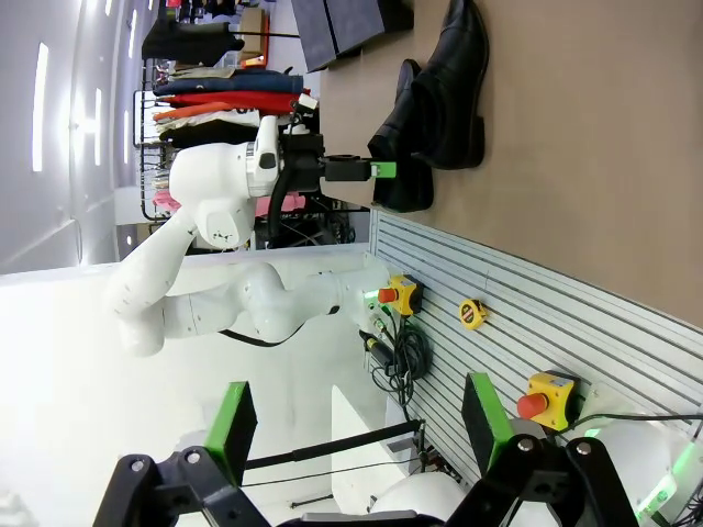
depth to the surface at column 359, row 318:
109.2 centimetres
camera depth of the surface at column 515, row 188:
49.5 centimetres
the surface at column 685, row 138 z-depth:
26.5 centimetres
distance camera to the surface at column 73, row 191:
401.0 centimetres
